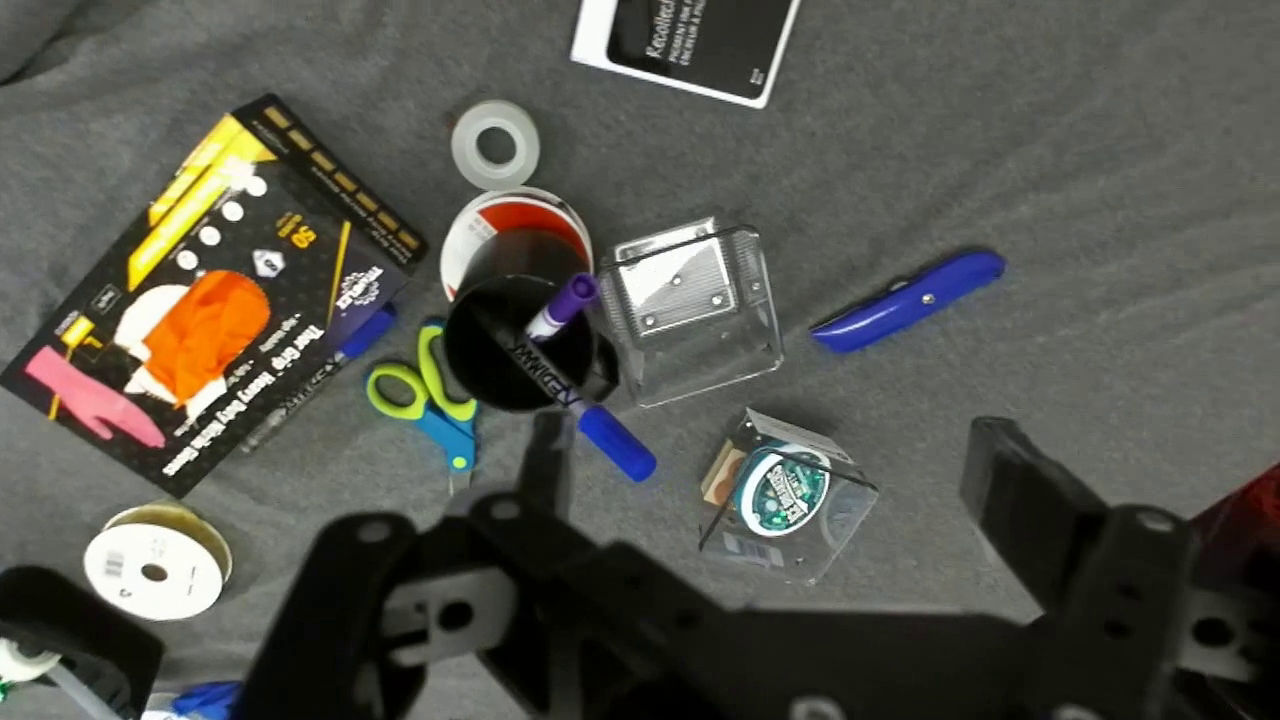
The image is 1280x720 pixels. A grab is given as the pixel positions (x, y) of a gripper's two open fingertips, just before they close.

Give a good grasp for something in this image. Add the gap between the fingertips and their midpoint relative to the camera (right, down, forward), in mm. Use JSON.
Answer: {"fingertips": [[737, 294], [779, 282]], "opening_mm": 28, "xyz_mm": [76, -49, 474]}

